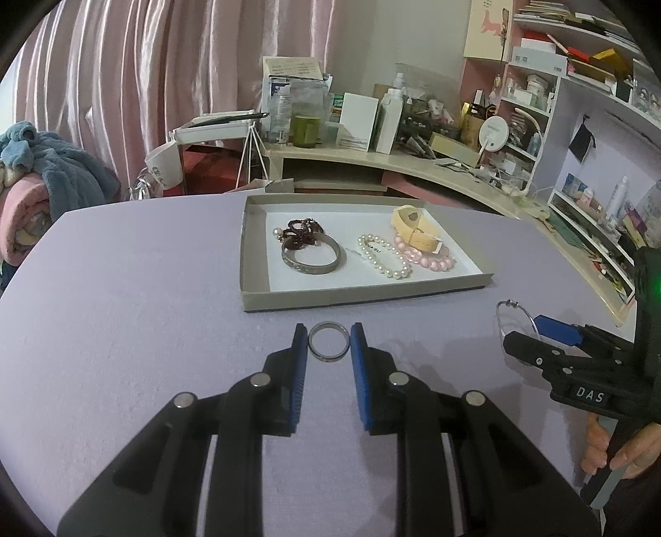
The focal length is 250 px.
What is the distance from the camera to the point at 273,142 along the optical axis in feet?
2.197

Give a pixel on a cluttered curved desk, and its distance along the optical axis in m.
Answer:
(372,157), 0.728 m

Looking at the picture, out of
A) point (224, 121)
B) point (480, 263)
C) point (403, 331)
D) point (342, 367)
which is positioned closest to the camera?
point (342, 367)

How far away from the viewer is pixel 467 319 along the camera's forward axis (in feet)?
0.820

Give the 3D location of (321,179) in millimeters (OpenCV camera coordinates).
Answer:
(-25, -276, 742)

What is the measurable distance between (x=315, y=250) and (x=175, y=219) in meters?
0.219

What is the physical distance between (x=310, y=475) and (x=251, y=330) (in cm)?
12.9

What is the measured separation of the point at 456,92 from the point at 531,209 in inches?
28.14

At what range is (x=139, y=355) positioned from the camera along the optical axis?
165 mm

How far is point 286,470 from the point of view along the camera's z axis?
0.127m

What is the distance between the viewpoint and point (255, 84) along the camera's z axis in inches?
30.05

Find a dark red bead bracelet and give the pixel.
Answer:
[304,229]

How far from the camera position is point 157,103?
63.2 cm

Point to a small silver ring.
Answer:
(329,358)

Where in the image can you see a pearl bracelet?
[384, 256]

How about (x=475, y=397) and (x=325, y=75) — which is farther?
(x=325, y=75)

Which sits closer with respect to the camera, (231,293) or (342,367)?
(342,367)

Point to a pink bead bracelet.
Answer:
(430,259)

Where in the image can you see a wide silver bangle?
(312,269)

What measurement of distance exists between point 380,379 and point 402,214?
0.306 meters

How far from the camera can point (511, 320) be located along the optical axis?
0.255 metres

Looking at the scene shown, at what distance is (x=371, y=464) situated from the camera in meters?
0.135

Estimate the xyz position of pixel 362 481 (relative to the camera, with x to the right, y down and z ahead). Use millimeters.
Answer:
(22, 142, 125)
